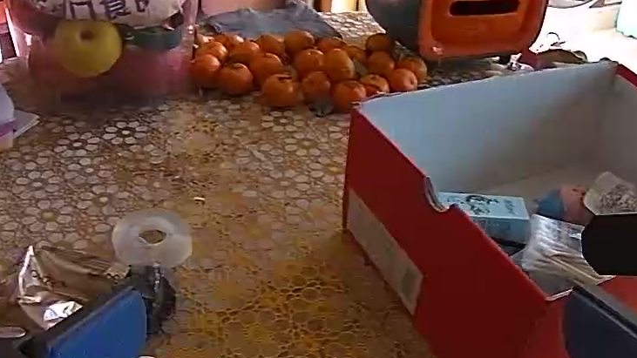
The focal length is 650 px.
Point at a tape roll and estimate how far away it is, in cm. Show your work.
Position in the image: (145, 236)
Edge pixels: (111, 239), (191, 239)
Size in the image = 191 − 111 = 80 px
Physical size ≈ 5.9 cm
Distance from the camera = focal length × physical size ÷ size in the image = 650 × 5.9 ÷ 80 = 47.9 cm
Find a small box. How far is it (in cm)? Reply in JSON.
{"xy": [524, 133], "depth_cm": 55.0}
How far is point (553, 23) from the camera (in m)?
2.21
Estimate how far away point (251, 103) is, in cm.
65.7
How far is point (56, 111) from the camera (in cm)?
61.0
